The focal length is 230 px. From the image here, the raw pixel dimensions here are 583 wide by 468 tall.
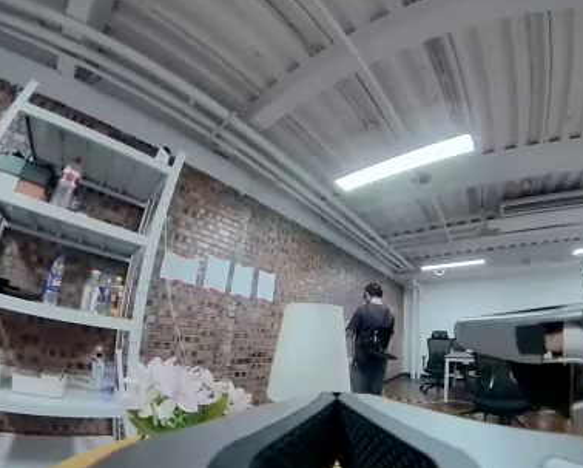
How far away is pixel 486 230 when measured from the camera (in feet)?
9.49

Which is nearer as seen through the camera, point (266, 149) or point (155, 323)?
point (155, 323)

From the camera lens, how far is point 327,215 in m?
3.01

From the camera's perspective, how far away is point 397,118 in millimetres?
1564

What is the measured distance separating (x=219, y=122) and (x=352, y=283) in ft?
9.40

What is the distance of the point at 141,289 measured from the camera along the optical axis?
3.408 ft

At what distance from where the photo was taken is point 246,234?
2349 mm

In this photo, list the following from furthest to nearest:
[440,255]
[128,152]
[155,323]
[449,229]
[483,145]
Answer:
[440,255] > [449,229] > [483,145] > [155,323] > [128,152]

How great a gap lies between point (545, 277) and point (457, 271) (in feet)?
6.37

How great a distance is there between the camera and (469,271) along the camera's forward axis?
4063 millimetres

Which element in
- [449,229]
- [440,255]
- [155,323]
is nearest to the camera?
[155,323]

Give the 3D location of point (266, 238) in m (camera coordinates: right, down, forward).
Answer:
(-0.273, 0.046, 2.521)

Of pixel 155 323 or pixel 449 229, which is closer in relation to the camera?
pixel 155 323

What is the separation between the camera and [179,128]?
2045mm

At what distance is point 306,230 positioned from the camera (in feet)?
9.92

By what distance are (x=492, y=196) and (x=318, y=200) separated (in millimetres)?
2460

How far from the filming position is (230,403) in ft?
1.12

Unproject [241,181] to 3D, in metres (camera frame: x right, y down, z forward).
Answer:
(-0.516, -0.542, 2.441)

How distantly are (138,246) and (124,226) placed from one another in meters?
0.50

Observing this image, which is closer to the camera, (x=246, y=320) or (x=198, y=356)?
(x=198, y=356)

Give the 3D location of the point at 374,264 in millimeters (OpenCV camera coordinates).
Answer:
(1572, 566, 4239)

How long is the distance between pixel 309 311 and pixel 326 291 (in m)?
2.80

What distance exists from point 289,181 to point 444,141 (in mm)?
1478
